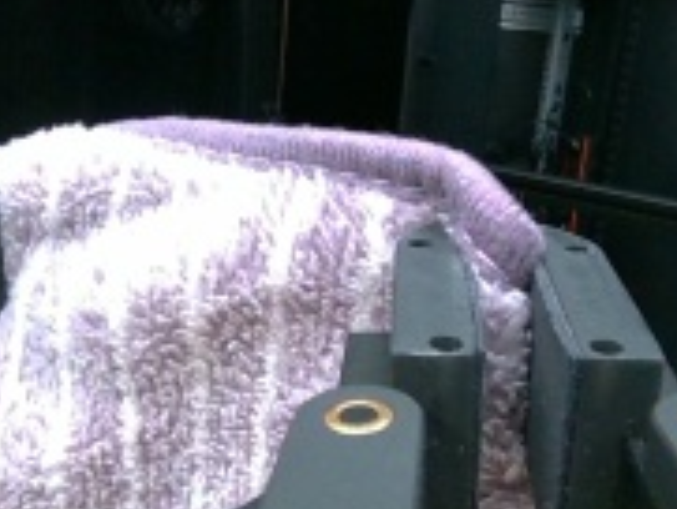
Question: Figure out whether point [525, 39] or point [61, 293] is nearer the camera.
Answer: point [61, 293]

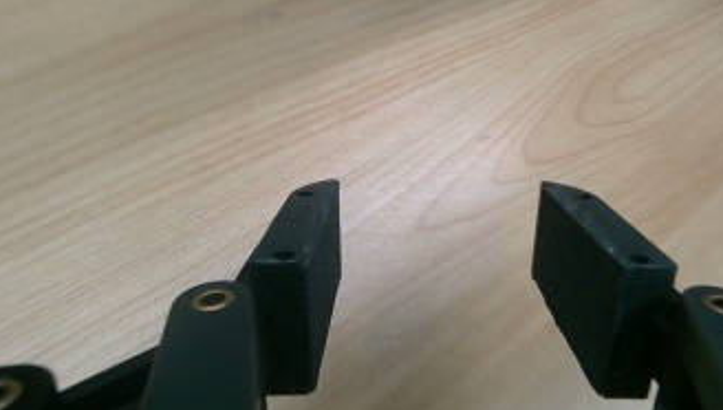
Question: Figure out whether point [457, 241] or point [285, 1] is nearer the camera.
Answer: point [457, 241]

